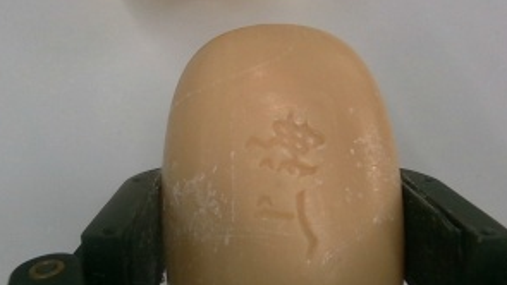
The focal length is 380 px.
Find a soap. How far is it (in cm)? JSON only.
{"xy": [280, 181], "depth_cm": 7.8}
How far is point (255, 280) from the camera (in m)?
0.07
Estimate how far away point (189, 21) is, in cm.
17.7
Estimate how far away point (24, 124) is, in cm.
16.3
